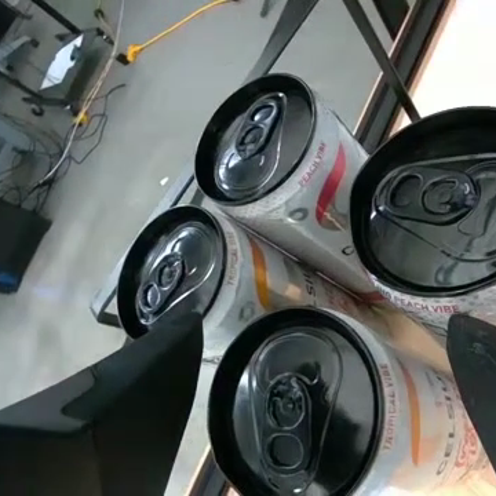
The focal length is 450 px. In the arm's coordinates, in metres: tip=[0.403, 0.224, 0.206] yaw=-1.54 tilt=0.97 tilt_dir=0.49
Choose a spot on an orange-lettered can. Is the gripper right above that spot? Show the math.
Orange-lettered can: at (294, 401)
Going straight down, the gripper lands at: (342, 339)
Gap right in the image ~ -0.014 m
Gap up in the image ~ -0.015 m
Image right, in the arm's axes = (cos(yaw), sin(yaw)) = (cos(-1.54), sin(-1.54)) = (0.031, -1.000)
Image up, in the arm's axes = (-sin(yaw), cos(yaw)) = (1.000, 0.031)
Move = gap right * image right + gap up * image up = -0.014 * (0.031, -1.000) + (-0.015) * (1.000, 0.031) = (-0.015, 0.014) m
New position = tip + move = (0.403, 0.224) + (-0.015, 0.014) = (0.388, 0.238) m
Distance to move = sqrt((-0.015)**2 + 0.014**2) = 0.021 m
Lined up (within 0.02 m)? 0.021 >= 0.02, so no
